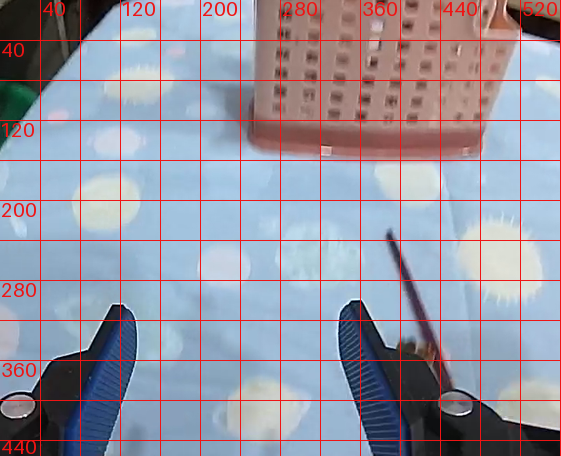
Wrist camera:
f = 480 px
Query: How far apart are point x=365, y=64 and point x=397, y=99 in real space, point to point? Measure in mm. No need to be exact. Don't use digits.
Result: Thirty-eight millimetres.
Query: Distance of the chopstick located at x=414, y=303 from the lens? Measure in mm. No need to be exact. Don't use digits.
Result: Two hundred sixty-three millimetres.
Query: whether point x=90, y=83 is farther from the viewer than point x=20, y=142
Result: Yep.
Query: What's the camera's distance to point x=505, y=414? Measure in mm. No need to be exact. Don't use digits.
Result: Two hundred twenty millimetres.
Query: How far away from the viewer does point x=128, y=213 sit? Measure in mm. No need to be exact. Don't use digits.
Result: Two hundred eighty-eight millimetres.
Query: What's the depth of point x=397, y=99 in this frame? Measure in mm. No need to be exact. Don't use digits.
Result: Three hundred ten millimetres.
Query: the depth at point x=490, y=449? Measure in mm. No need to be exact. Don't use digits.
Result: Sixty-eight millimetres.
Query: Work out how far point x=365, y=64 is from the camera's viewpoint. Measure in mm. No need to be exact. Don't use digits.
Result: Two hundred eighty-nine millimetres.
